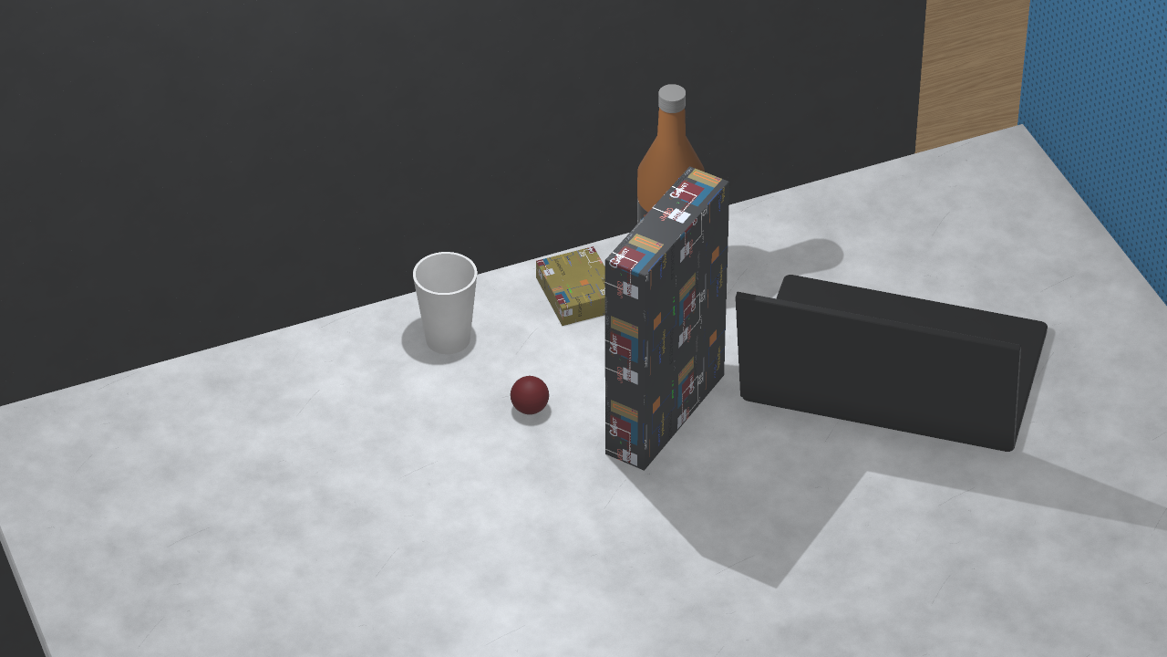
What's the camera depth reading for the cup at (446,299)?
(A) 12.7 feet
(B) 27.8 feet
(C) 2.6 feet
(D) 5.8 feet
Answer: A
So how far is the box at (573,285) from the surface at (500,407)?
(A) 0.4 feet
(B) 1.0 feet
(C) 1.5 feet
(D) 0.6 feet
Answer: D
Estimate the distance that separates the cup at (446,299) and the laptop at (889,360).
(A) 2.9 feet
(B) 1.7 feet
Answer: B
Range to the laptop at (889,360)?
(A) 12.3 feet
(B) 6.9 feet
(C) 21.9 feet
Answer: A
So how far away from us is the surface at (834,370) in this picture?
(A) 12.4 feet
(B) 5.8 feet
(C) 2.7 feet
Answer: A
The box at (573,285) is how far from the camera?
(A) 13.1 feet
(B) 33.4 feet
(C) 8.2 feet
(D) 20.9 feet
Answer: A
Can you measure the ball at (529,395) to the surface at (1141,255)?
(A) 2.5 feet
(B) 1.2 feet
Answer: A
